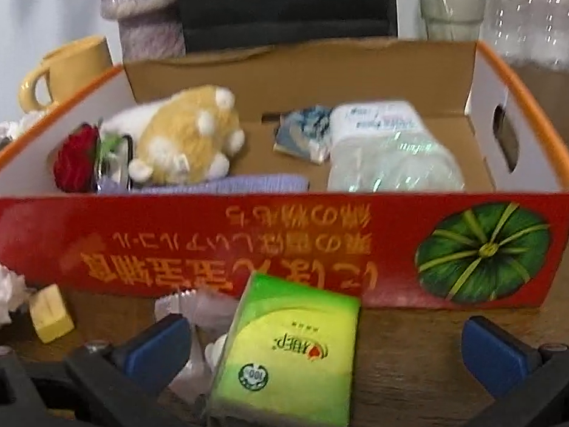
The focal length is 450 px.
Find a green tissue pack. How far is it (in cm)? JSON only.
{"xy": [290, 364], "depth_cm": 16.4}
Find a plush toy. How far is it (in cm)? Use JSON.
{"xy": [190, 134], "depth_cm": 27.4}
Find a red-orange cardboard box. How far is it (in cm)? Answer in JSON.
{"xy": [265, 249], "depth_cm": 19.8}
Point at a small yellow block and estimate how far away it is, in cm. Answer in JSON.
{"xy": [50, 312], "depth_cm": 21.1}
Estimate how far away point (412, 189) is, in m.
0.215
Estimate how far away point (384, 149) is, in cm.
25.7
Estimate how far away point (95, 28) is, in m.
0.677
